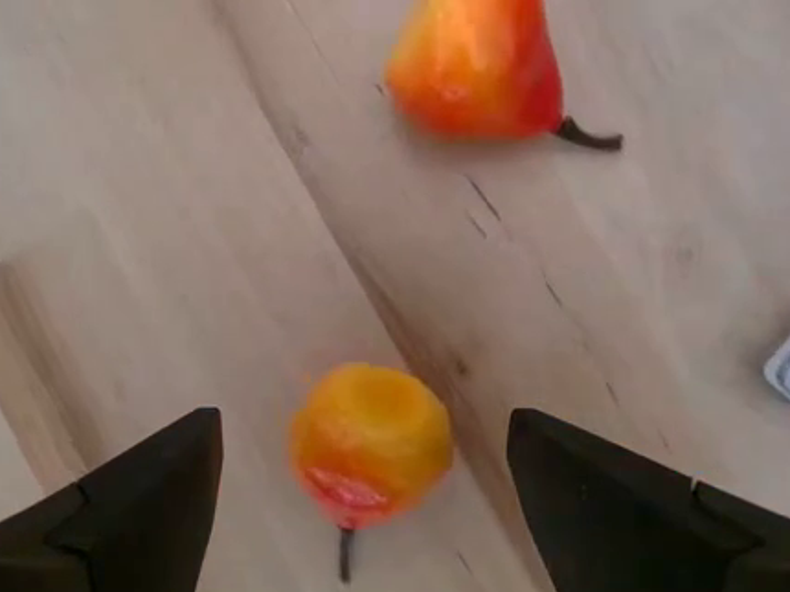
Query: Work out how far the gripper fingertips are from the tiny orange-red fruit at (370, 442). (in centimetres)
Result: 0.3
